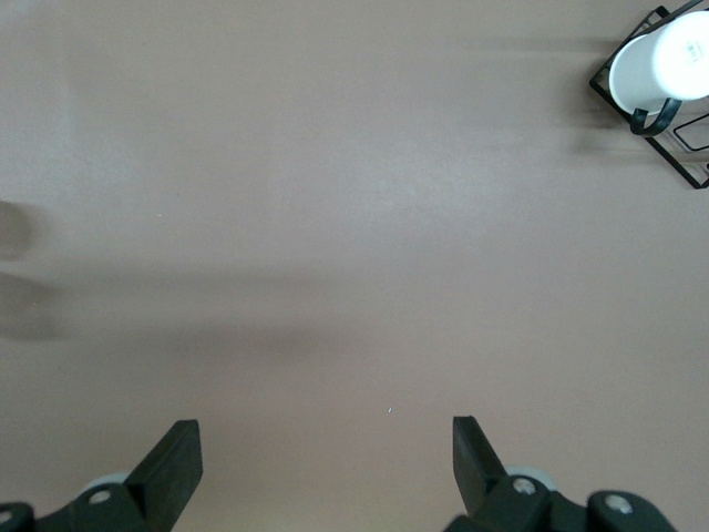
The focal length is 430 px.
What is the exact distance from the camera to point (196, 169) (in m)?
0.60

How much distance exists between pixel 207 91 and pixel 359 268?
0.32 meters

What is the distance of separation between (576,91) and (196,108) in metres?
0.53

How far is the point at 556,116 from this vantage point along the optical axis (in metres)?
0.59

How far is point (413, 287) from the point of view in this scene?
0.62 metres

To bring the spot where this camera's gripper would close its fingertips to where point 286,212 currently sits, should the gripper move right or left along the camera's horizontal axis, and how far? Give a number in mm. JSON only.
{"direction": "left", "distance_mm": 89}

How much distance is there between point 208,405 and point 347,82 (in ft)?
1.67

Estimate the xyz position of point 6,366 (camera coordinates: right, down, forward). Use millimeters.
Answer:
(-523, 147, 633)

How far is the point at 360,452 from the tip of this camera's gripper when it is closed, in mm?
540

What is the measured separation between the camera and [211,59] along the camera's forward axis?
58.1 centimetres

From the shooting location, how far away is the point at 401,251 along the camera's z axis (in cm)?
61.6

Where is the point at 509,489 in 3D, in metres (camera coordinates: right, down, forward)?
(0.037, 0.054, 0.104)

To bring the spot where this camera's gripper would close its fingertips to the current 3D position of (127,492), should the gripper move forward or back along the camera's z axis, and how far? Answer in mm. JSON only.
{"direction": "back", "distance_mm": 56}

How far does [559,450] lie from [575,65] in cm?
56.4

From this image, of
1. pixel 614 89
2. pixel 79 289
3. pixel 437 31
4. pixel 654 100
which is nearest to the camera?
pixel 654 100

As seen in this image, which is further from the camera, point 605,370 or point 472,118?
point 605,370

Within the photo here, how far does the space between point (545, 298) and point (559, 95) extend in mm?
286

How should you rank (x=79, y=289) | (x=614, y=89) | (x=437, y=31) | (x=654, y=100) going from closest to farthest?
(x=654, y=100)
(x=614, y=89)
(x=437, y=31)
(x=79, y=289)

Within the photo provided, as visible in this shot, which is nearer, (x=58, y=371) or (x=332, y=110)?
(x=332, y=110)

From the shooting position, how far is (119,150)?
595mm

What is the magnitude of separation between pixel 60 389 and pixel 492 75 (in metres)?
0.78

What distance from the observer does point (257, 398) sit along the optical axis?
64.3 cm

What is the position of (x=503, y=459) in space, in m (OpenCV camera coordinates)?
(0.226, 0.296, 0.657)

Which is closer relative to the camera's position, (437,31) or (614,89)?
(614,89)

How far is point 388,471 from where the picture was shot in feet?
2.16

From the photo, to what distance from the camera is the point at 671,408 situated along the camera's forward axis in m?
0.65

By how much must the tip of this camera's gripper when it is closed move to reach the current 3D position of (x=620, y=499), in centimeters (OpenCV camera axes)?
(7.0, -0.8, -6.8)
